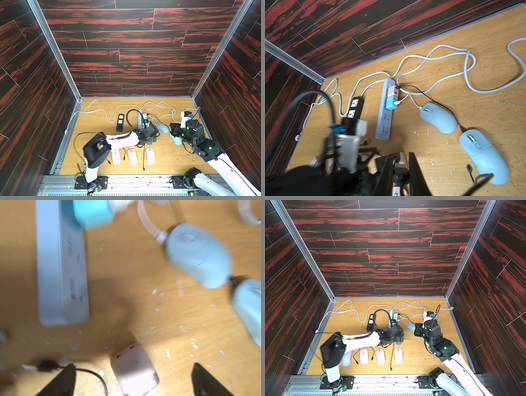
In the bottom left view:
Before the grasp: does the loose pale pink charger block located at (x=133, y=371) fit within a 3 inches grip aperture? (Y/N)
Y
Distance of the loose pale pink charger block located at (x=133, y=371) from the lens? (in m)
0.133 metres
